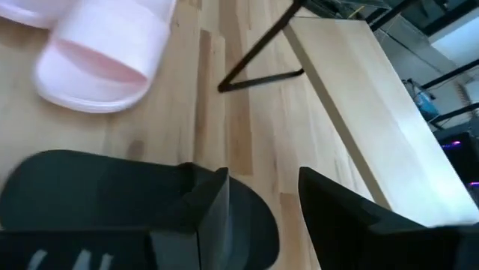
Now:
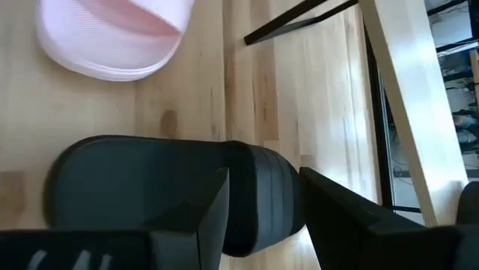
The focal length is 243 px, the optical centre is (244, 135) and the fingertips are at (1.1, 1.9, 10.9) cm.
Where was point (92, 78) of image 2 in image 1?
[70, 109]
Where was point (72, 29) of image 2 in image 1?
[59, 74]
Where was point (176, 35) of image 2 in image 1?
[143, 80]
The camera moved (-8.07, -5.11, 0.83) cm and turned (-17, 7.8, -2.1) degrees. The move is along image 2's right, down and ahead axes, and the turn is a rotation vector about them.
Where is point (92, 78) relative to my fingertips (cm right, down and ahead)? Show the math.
In image 1: (70, 109)
Lens distortion: small
With the camera's turn undone = (70, 109) rotated by (17, -7.8, 2.1) degrees = (-3, 14)
Parallax in x = -3 - 92 = -95 px
Pixels from centre = -3 - 244 = -247 px
Depth = (focal length * move right - pixels from centre * move ahead) / parallax = (243 * (-8.07) - (-247) * 0.83) / (-95) = (-1961.01 - (-205.01)) / (-95) = -1756 / (-95) = 18.5 cm
Right of the camera = (x - centre x) * depth / focal length = (92 - 244) * 18.5 / 243 = -11.6 cm
Down from the camera = (y - centre y) * depth / focal length = (78 - 135) * 18.5 / 243 = -4.3 cm
Offset = (right, down, depth) - fingertips = (-11.6, -4.3, 18.5) - (1.1, 1.9, 10.9) = (-12.7, -6.2, 7.6) cm
Would the fingertips close on that exact spot? no
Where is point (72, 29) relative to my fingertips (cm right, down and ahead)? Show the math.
In image 1: (59, 74)
Lens distortion: small
With the camera's turn undone = (59, 74) rotated by (17, -7.8, 2.1) degrees = (-30, -38)
Parallax in x = -30 - 72 = -102 px
Pixels from centre = -30 - 244 = -274 px
Depth = (focal length * move right - pixels from centre * move ahead) / parallax = (243 * (-8.07) - (-274) * 0.83) / (-102) = (-1961.01 - (-227.42)) / (-102) = -1733.59 / (-102) = 17.0 cm
Right of the camera: about -12.2 cm
Down from the camera: about -7.5 cm
Offset = (right, down, depth) - fingertips = (-12.2, -7.5, 17.0) - (1.1, 1.9, 10.9) = (-13.3, -9.4, 6.1) cm
Would the fingertips close on that exact spot? no
